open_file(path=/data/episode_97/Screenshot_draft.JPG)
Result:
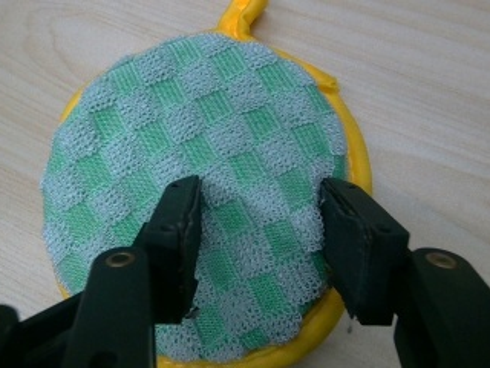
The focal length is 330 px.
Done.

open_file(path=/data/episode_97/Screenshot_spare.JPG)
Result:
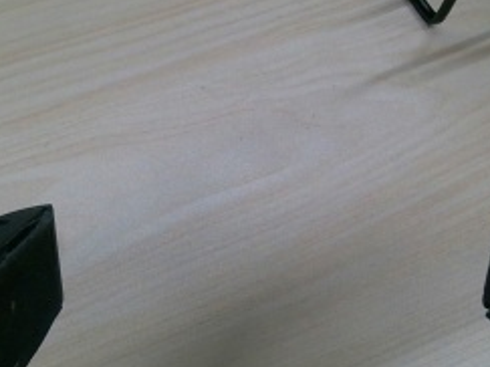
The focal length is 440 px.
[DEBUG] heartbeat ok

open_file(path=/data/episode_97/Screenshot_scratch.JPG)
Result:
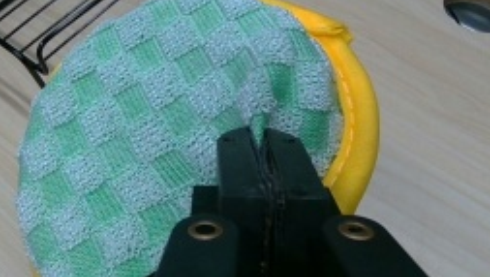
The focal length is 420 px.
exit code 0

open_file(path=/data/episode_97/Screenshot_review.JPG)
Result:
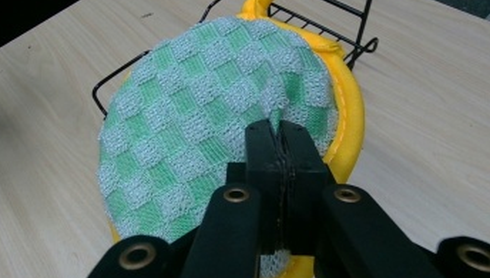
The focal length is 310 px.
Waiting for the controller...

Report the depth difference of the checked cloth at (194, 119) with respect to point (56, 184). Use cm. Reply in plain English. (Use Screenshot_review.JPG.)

Just about -15.6cm.

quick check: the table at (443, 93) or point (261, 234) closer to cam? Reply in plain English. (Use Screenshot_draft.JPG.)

That would be point (261, 234).

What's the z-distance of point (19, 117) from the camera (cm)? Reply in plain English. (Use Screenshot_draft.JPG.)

It's about 14.5cm away.

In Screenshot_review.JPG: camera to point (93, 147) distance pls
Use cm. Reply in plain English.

The depth is 29.2cm.

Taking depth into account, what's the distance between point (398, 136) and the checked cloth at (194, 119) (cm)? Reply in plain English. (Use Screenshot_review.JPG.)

It's about 19.9cm.

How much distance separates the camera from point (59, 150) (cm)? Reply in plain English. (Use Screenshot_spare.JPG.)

I'd estimate 17.0cm.

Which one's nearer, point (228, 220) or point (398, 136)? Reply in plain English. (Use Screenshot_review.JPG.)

Going with point (228, 220).

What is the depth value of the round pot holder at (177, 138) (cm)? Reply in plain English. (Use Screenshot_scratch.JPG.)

Depth: 11.7cm.

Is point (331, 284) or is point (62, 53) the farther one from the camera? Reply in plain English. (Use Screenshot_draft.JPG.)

My answer is point (62, 53).

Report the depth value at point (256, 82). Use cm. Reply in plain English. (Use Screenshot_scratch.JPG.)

Approximately 11.7cm.

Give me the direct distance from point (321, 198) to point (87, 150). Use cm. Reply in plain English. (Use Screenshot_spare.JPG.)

approx 9.2cm

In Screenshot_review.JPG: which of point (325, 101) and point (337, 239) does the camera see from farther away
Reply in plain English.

Point (325, 101) is farther.

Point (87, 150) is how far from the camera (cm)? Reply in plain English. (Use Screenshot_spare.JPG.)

Looks like 17.0cm.

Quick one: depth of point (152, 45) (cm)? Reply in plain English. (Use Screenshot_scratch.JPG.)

Looks like 13.4cm.

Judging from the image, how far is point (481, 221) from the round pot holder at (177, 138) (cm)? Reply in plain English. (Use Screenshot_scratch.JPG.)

Close to 19.5cm.

